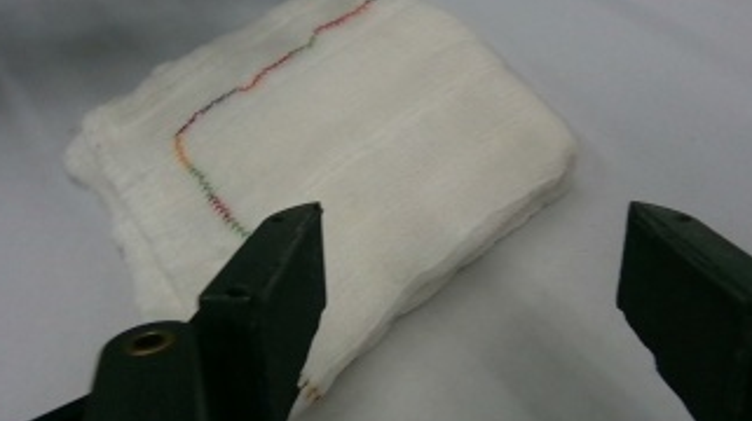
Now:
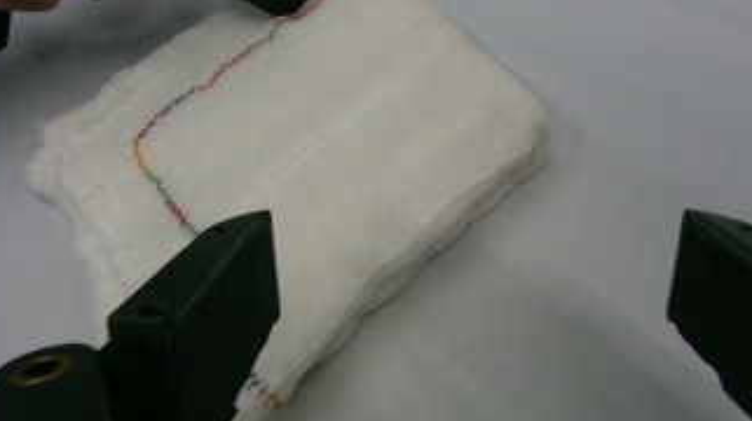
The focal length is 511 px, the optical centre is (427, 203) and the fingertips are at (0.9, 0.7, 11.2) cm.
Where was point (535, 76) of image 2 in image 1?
[562, 105]
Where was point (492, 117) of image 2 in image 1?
[526, 142]
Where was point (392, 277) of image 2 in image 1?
[428, 284]
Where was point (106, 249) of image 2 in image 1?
[147, 236]
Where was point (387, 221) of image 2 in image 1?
[427, 231]
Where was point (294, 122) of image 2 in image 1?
[337, 130]
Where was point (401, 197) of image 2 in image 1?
[440, 210]
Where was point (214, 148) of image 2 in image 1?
[258, 148]
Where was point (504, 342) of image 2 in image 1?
[527, 353]
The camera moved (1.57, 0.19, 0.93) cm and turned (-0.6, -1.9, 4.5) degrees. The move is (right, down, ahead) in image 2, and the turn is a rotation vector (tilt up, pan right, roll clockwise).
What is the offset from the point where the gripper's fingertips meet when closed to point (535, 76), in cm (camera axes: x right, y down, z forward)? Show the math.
Match in image 1: (562, 105)
Lens distortion: small
Corrected for the turn = (562, 105) rotated by (0.6, 1.9, -4.5) degrees = (572, 87)
Disparity in x = 572 - 535 = 37 px
Pixels from centre = 572 - 427 = 145 px
Depth = (focal length * move right - pixels from centre * move ahead) / disparity = (511 * 1.57 - 145 * 0.93) / 37 = (802.27 - 134.85) / 37 = 667.42 / 37 = 18.0 cm
Right of the camera = (x - centre x) * depth / focal length = (535 - 427) * 18.0 / 511 = 3.8 cm
Down from the camera = (y - centre y) * depth / focal length = (76 - 203) * 18.0 / 511 = -4.5 cm
From the fingertips = (right, down, depth) - fingertips = (3.8, -4.5, 18.0) - (0.9, 0.7, 11.2) = (2.9, -5.2, 6.8) cm
If I closed now, would that point be between the fingertips? no
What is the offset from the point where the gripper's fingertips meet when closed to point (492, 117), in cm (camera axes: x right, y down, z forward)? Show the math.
Match in image 1: (526, 142)
Lens distortion: small
Corrected for the turn = (526, 142) rotated by (0.6, 1.9, -4.5) degrees = (538, 128)
Disparity in x = 538 - 492 = 46 px
Pixels from centre = 538 - 427 = 111 px
Depth = (focal length * move right - pixels from centre * move ahead) / disparity = (511 * 1.57 - 111 * 0.93) / 46 = (802.27 - 103.23) / 46 = 699.04 / 46 = 15.2 cm
Right of the camera = (x - centre x) * depth / focal length = (492 - 427) * 15.2 / 511 = 1.9 cm
Down from the camera = (y - centre y) * depth / focal length = (117 - 203) * 15.2 / 511 = -2.6 cm
From the fingertips = (right, down, depth) - fingertips = (1.9, -2.6, 15.2) - (0.9, 0.7, 11.2) = (1.0, -3.3, 4.0) cm
If I closed now, would that point be between the fingertips? no
